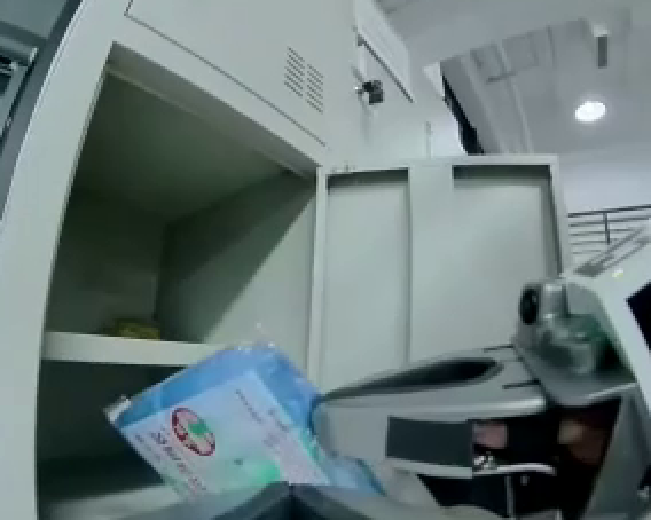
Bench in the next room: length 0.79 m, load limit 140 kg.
Query: From the camera, how far is the spot at (587, 202)? No need to be exact.
Result: 5193 mm, roughly.
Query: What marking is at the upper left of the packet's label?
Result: There is a red oval logo with some green in it.
Query: What is the distance between the camera and the spot seen at (223, 420)? No need to be exact.
Result: It's 154 mm away.
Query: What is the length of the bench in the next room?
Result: The bench in the next room is 0.79 m long.
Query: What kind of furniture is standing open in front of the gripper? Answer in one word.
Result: Locker
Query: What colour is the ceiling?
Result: white or pale grey
Query: Please estimate how far the spot at (498, 122) lies from the spot seen at (223, 420). No need to be exact.
Result: Best guess: 6081 mm.
